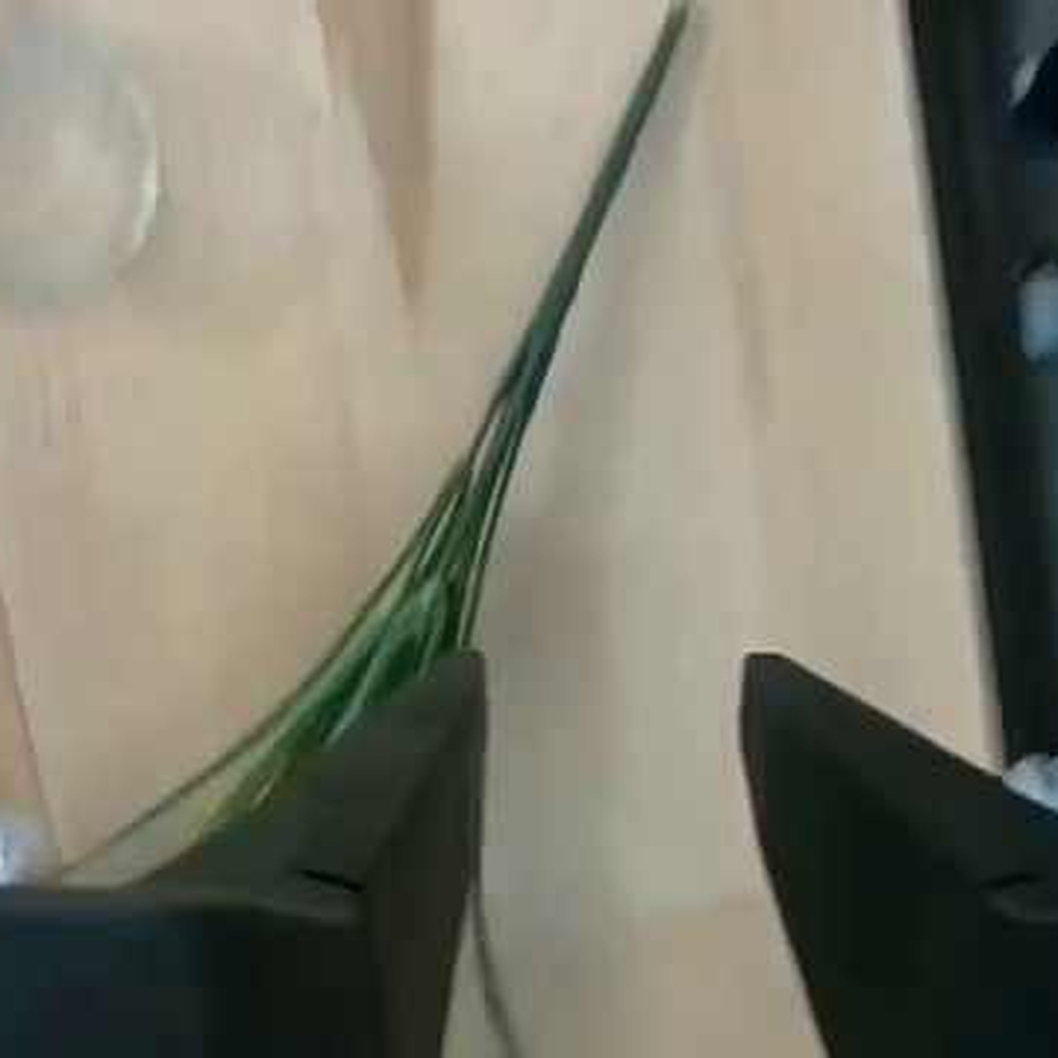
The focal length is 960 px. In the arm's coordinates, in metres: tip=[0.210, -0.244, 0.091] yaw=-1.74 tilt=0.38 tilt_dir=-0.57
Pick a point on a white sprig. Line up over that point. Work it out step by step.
White sprig: at (445, 559)
Spot straight below the gripper: (515, 623)
Error right in the image ≈ -0.016 m
Error up in the image ≈ 0.014 m
Image right, in the arm's axes = (cos(yaw), sin(yaw)) = (cos(-1.74), sin(-1.74)) = (-0.168, -0.986)
Image up, in the arm's axes = (-sin(yaw), cos(yaw)) = (0.986, -0.168)
Move = error right · image right + error up · image up = -0.016 · (-0.168, -0.986) + 0.014 · (0.986, -0.168) = (0.016, 0.013) m
New position = tip + move = (0.210, -0.244) + (0.016, 0.013) = (0.226, -0.231) m
Distance to move = √(0.016² + 0.013²) = 0.021 m
Lined up before the move (within 0.02 m)? 0.021 ≥ 0.02, so no
